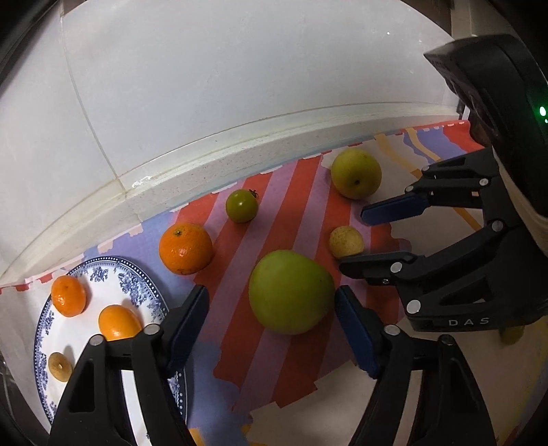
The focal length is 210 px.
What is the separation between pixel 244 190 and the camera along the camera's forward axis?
180mm

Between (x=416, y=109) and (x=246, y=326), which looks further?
(x=416, y=109)

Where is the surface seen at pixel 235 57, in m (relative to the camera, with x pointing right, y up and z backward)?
(-0.031, 0.152, -0.133)

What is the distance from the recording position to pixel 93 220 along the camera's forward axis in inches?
6.17

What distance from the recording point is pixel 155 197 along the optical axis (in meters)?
0.181

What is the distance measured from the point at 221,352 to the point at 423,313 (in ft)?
0.391

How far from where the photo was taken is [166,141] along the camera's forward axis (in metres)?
0.163

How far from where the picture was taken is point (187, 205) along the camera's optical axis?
197 millimetres

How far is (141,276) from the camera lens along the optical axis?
0.146 metres

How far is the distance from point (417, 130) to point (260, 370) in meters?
0.413

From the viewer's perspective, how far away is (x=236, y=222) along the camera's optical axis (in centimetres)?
18.1

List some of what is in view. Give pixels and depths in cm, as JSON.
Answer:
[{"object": "blue-patterned plate", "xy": [137, 285], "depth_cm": 14.3}, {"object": "orange fruit", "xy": [118, 323], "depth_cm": 10.6}, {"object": "small yellowish fruit", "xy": [346, 240], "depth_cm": 14.3}]

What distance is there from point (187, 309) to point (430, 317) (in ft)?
0.350

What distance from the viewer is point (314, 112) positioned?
20.9 centimetres

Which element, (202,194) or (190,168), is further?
(202,194)

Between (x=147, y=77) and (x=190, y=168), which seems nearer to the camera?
(x=147, y=77)

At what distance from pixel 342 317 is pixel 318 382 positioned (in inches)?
1.90

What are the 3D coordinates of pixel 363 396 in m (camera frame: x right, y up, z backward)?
(0.057, -0.100, -0.092)
